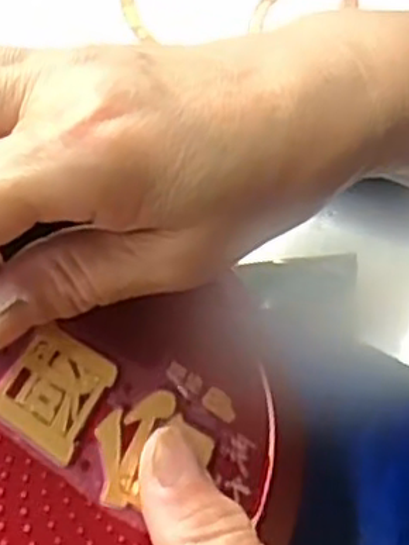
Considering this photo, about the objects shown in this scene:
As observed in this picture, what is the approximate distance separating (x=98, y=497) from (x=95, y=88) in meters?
0.10

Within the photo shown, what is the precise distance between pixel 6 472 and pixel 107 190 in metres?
0.08

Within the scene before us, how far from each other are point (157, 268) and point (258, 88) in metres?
0.05

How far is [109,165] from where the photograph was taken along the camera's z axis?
0.617ft

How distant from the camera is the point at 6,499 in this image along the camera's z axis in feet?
0.70

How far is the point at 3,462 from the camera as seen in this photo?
216 millimetres

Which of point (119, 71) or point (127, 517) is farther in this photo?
point (127, 517)

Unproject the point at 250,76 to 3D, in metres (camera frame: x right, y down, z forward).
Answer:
(0.012, -0.051, 0.211)

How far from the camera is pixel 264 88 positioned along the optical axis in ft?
0.68

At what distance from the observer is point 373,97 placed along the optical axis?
22.1cm

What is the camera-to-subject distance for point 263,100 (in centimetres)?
20.4

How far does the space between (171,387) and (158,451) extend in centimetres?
2.4

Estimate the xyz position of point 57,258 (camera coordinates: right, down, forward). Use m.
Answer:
(-0.038, -0.004, 0.212)

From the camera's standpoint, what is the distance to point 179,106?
0.20m

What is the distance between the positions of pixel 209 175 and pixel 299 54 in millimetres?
50

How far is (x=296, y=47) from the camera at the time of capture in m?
0.22

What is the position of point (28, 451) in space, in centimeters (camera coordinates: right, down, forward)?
(-4.5, 4.5, 21.9)

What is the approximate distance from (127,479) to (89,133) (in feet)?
0.31

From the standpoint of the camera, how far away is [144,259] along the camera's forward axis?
0.690 feet
